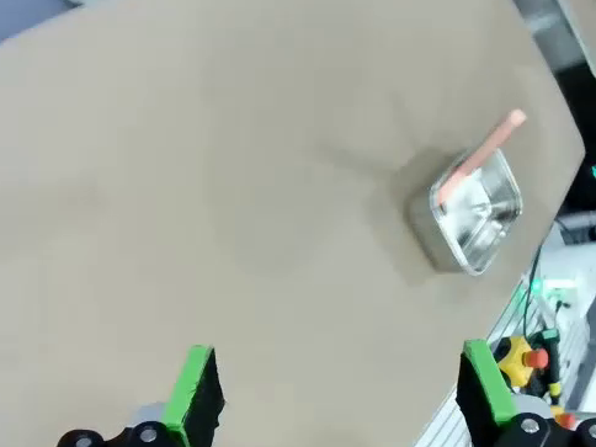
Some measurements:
* **camera depth of the spot at pixel 41,51:** 33.9 centimeters
* **dist the spot at pixel 58,104 to the spot at pixel 173,149:** 11.4 centimeters
* **measured depth of the spot at pixel 173,149:** 39.4 centimeters
* **distance from the spot at pixel 538,73 to the spot at pixel 41,51:** 92.4 centimeters
* **the spot at pixel 95,132 range from camera:** 35.8 centimeters
* **lens-to-spot at pixel 132,159 distance:** 37.3 centimeters
* **estimated depth of the spot at pixel 340,255:** 47.0 centimeters
* **sensor-to-spot at pixel 538,73 distance:** 84.1 centimeters
